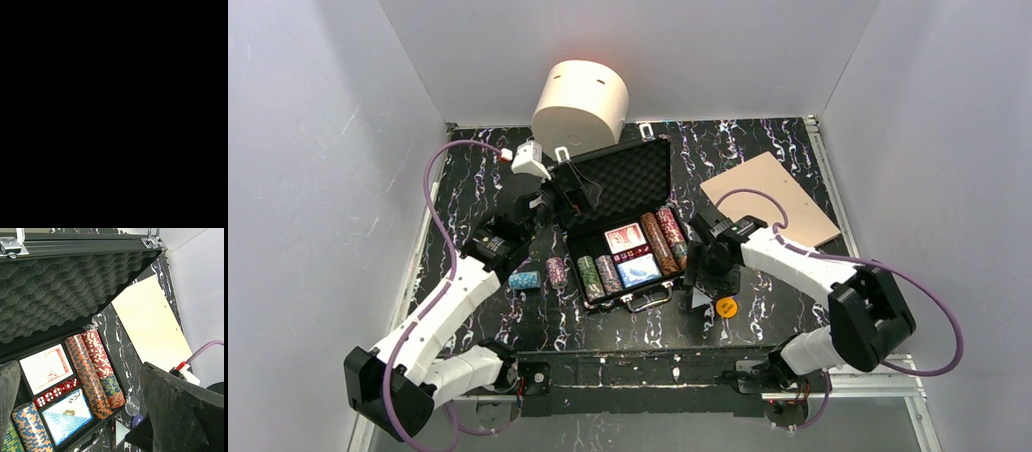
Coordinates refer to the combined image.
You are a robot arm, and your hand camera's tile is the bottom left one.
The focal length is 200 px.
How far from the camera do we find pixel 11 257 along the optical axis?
0.435 ft

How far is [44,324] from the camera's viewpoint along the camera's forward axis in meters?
0.343

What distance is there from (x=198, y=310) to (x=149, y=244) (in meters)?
0.600

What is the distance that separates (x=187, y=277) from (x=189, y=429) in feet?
2.761

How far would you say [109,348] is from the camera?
51.4 centimetres

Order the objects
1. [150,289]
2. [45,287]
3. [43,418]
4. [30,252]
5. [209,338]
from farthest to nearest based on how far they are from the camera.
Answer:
[209,338]
[150,289]
[43,418]
[45,287]
[30,252]

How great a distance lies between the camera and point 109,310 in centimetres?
54.8

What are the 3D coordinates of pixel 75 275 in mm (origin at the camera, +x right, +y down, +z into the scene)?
(-44, -77, 240)

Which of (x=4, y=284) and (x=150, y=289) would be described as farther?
(x=150, y=289)

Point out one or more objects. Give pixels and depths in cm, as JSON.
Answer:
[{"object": "red card deck", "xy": [44, 368], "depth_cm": 35.6}, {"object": "blue card deck", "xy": [68, 415], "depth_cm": 36.4}, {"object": "tray", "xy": [76, 389], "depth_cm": 39.4}]

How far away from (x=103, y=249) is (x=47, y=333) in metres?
0.205

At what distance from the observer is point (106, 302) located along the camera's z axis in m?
0.417

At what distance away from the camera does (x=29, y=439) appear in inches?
11.57

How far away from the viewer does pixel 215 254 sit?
30.14 inches

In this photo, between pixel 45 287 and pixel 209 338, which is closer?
pixel 45 287

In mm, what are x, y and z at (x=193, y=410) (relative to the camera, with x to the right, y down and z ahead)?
(31, 28, 84)

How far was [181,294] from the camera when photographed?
0.853m

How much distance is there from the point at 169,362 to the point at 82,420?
37.8cm
